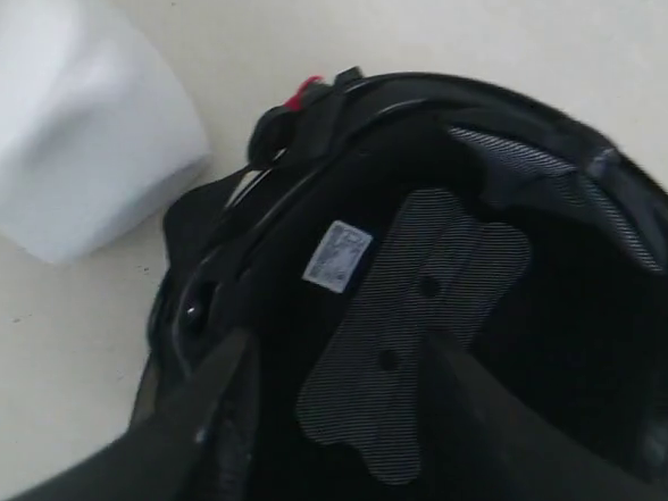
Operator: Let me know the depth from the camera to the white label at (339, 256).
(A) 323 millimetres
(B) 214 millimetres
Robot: A
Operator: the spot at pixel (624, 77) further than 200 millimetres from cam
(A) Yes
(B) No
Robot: A
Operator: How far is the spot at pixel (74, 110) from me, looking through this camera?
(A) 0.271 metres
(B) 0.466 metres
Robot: A
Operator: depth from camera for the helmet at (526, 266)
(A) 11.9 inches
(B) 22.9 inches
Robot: A
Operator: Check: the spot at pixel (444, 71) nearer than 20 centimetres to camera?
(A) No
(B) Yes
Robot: A
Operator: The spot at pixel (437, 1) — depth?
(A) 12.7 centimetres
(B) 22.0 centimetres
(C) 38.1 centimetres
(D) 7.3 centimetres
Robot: C
